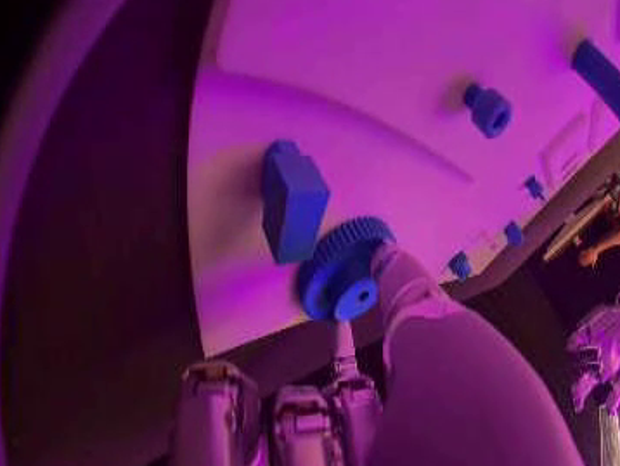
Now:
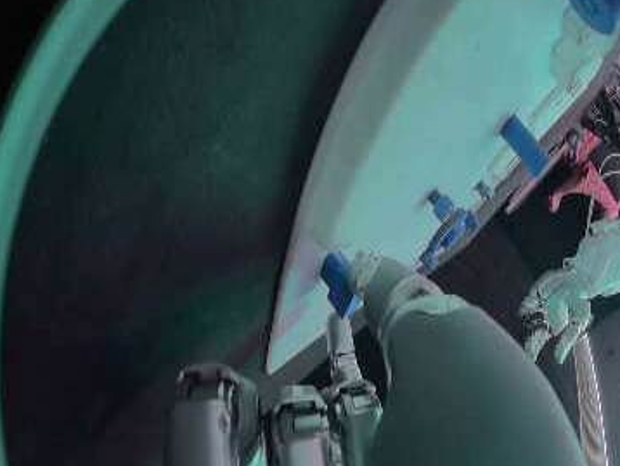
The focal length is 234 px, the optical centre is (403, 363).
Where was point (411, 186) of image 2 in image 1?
[443, 36]
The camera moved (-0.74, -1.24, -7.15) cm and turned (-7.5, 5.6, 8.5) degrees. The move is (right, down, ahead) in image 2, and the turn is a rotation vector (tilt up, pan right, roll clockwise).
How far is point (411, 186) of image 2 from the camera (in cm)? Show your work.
In image 1: (443, 36)
Lens distortion: too large to triangulate
Estimated depth: about 10.3 cm
